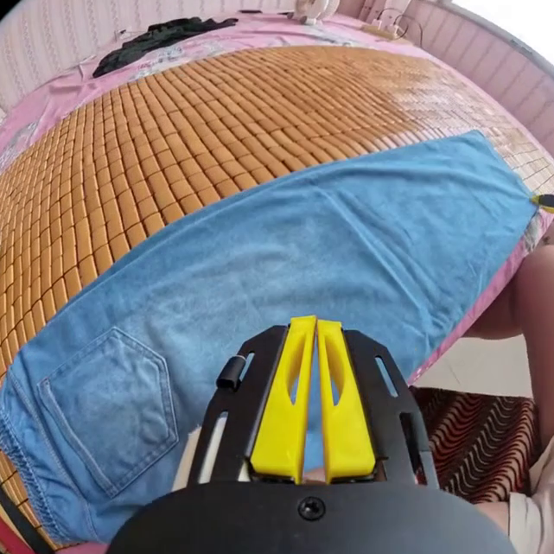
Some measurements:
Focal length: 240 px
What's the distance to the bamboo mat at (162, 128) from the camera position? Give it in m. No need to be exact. about 0.38 m
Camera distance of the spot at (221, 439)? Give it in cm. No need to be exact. about 6 cm
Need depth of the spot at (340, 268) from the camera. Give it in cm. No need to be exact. about 26 cm
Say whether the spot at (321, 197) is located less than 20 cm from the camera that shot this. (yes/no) no
